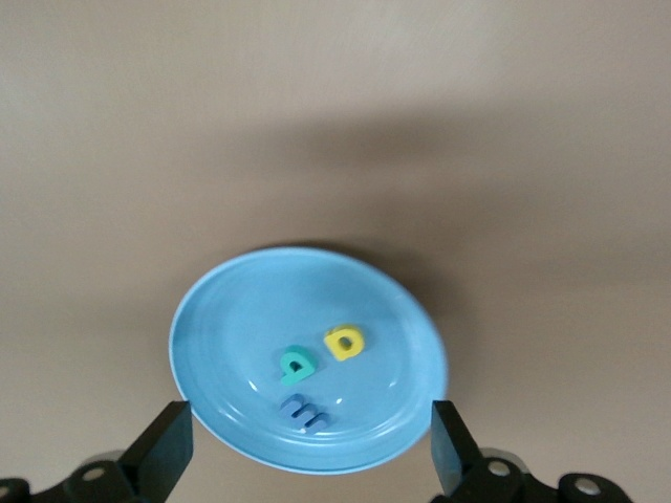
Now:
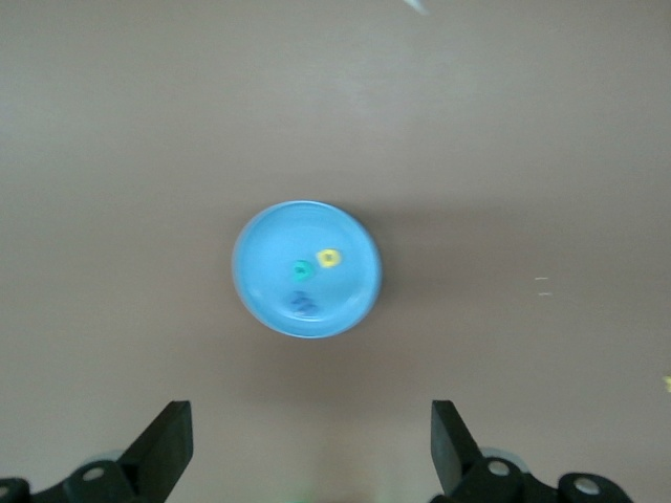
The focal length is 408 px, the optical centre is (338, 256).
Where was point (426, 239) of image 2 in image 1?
[537, 293]
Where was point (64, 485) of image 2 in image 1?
on the gripper
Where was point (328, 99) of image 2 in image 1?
[306, 17]
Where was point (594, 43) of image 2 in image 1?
out of view
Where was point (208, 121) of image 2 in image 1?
[64, 102]
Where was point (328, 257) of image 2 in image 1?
[345, 342]
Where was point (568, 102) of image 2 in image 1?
out of view
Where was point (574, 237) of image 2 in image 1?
out of view
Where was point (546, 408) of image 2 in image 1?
out of view
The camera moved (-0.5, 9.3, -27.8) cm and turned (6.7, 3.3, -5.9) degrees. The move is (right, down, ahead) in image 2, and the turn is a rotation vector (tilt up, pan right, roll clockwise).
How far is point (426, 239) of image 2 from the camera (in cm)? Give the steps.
Same point in image 1: (537, 293)
Lens distortion: small
Without the rotation = (537, 293) rotated by (-6.7, -3.3, 5.9) degrees = (505, 359)
Parallax in y = 359 − 239 = 120 px
Pixels from centre = 359 − 256 = 103 px
Depth = (focal length × move down − pixels from centre × move ahead) / parallax = (408 × 9.3 − 103 × (-27.8)) / 120 = (3794.4 − (-2863.4)) / 120 = 6657.8 / 120 = 55.5 cm
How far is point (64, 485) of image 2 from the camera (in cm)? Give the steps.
Same point in image 1: it moves with the camera, so can't triangulate
Depth ≈ 10.1 cm
